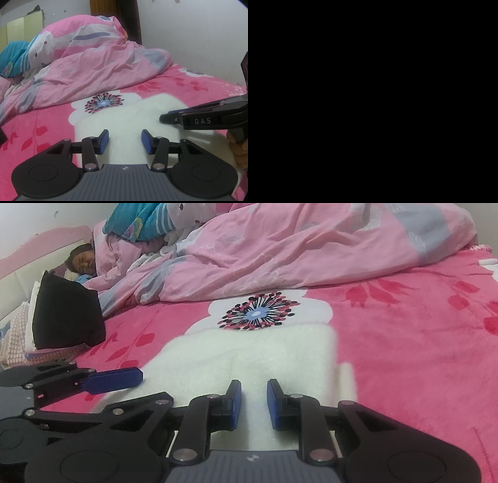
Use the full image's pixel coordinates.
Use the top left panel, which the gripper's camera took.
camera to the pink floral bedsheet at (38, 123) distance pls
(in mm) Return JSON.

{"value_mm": 289}

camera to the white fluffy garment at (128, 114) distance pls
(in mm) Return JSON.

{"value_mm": 198}

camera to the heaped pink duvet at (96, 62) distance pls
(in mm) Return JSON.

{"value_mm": 470}

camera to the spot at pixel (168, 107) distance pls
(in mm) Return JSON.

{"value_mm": 197}

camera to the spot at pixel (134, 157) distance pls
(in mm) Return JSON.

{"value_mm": 126}

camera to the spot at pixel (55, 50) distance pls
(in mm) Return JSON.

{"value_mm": 513}

